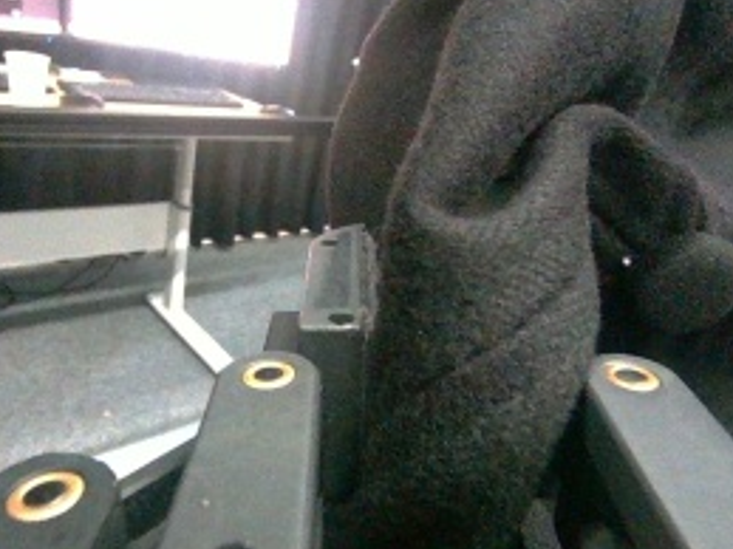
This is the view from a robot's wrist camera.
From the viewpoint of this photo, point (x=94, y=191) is 6 feet away.
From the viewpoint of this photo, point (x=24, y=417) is 5 feet away.
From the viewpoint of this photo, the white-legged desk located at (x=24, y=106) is 3 feet away.
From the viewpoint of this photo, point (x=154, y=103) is 4 feet away.
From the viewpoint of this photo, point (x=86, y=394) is 5 feet away.
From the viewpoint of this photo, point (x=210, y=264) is 8 feet away.
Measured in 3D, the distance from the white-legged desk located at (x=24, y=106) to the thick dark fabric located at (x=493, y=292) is 4 feet.
